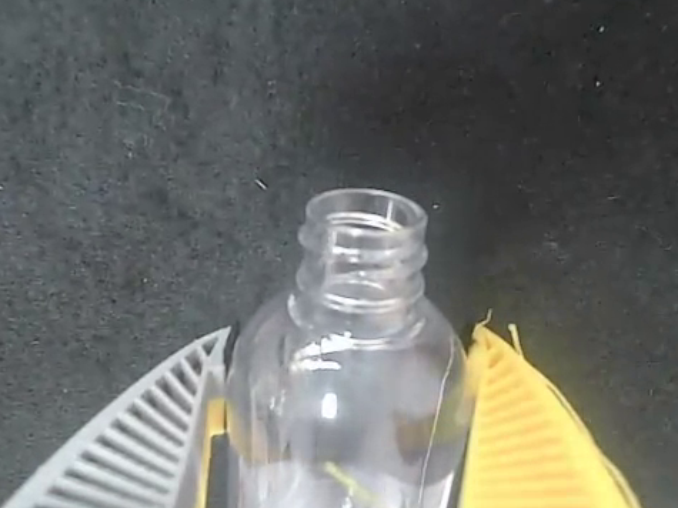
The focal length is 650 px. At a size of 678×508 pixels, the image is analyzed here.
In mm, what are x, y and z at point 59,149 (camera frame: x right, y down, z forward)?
(-69, -26, 158)

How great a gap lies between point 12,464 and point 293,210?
123 mm

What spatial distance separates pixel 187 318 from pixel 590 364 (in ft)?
0.387

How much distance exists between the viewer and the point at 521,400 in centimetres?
11.3

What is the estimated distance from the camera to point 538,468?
0.320 ft

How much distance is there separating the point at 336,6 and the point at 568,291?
3.90 inches

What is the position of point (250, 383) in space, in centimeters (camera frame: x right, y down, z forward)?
(-1.6, 2.3, 11.7)

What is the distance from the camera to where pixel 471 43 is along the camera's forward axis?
152 mm

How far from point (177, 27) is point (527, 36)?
80 millimetres

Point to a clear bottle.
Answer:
(344, 405)

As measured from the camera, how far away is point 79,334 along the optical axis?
7.13 inches

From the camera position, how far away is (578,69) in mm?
156

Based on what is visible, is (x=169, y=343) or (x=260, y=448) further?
(x=169, y=343)

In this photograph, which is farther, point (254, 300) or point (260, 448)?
point (254, 300)

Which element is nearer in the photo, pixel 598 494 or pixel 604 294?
pixel 598 494

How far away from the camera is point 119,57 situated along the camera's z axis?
0.491 ft

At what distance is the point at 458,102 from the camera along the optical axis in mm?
158

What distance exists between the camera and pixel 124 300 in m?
0.177
